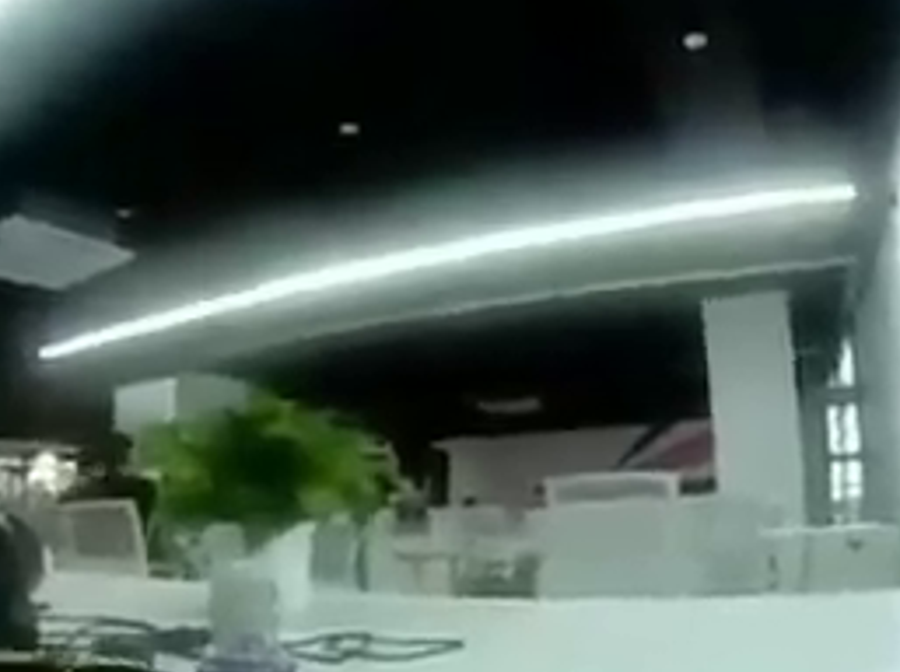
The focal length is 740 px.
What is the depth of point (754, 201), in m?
3.373
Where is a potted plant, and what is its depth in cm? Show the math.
Pixel: (257, 470)
Edges: (199, 550), (310, 411)
Size in the image = √((310 − 199)² + (550 − 411)²) = 178 px
Real size ≈ 24.7 cm
Distance = focal length × real size / size in the image = 740 × 24.7 / 178 = 102.7 cm
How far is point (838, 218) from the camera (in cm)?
369.9
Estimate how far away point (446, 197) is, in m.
3.752
